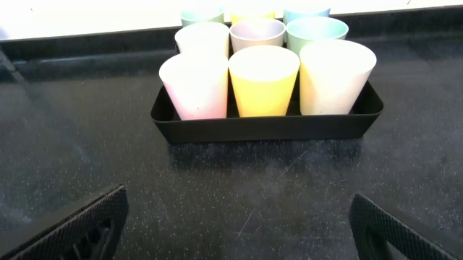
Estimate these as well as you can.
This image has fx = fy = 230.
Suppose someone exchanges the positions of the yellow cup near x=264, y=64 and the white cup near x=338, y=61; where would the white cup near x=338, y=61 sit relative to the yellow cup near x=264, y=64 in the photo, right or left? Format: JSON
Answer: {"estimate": "left"}
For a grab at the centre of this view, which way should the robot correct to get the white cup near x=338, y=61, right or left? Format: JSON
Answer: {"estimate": "right"}
